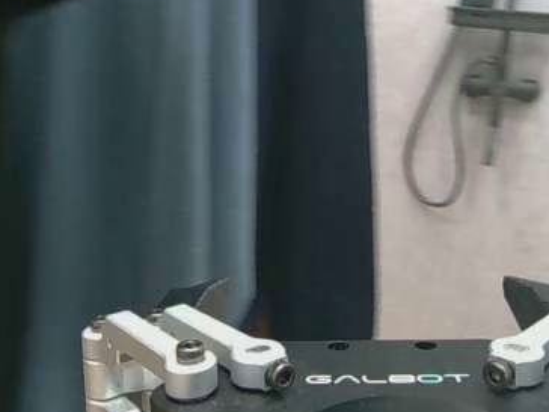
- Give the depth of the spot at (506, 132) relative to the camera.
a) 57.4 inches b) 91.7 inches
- a
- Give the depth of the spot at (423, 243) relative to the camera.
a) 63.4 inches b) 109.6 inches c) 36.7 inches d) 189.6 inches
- a
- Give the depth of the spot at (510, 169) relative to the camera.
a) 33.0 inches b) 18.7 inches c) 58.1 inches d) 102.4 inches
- c
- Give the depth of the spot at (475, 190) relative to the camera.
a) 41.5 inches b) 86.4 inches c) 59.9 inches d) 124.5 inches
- c
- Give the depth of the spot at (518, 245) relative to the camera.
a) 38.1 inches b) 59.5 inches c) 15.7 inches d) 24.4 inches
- b
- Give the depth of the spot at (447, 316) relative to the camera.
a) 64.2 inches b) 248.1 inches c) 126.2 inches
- a
